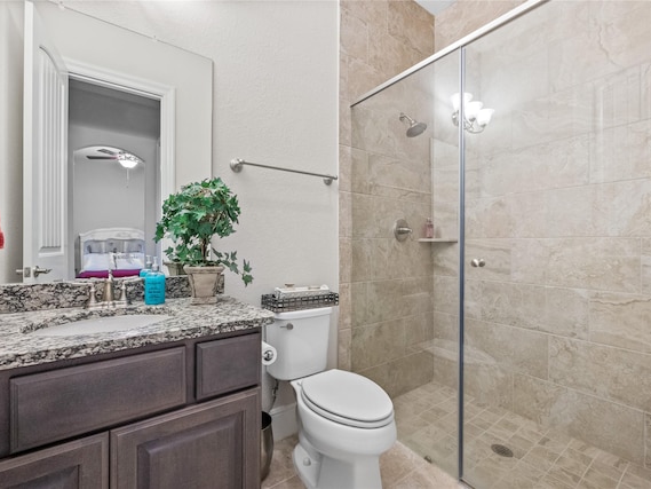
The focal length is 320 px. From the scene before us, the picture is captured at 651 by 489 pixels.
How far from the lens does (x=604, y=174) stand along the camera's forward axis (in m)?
1.63

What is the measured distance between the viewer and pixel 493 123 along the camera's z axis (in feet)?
5.89

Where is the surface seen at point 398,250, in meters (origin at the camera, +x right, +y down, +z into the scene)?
(0.43, 0.03, 1.96)

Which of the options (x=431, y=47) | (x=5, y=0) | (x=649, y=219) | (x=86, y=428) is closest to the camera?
(x=86, y=428)

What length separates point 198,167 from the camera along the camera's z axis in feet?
4.79

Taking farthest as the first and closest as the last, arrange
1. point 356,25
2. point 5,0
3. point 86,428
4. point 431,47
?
point 431,47 > point 356,25 > point 5,0 > point 86,428

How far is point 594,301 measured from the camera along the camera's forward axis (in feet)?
5.51

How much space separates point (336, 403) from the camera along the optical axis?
1.26 metres

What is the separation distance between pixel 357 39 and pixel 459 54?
28.8 inches

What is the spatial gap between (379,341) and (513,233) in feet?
3.28

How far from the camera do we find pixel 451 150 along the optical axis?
5.75 ft

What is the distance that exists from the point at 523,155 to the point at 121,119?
2009mm

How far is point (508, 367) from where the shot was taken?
1847mm

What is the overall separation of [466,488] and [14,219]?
2117 mm

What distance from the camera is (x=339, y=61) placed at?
6.50ft

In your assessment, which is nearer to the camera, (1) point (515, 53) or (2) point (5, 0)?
(2) point (5, 0)

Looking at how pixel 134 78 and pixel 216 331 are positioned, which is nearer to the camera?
pixel 216 331

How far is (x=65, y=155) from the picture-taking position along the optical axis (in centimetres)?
120

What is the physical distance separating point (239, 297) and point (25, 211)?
2.92ft

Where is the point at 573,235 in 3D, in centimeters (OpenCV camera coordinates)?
(127, -5, 172)

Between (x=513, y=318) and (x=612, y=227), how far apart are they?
2.12 feet

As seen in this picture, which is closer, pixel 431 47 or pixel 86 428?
pixel 86 428

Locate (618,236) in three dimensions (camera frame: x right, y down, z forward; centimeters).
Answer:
(139, -4, 160)
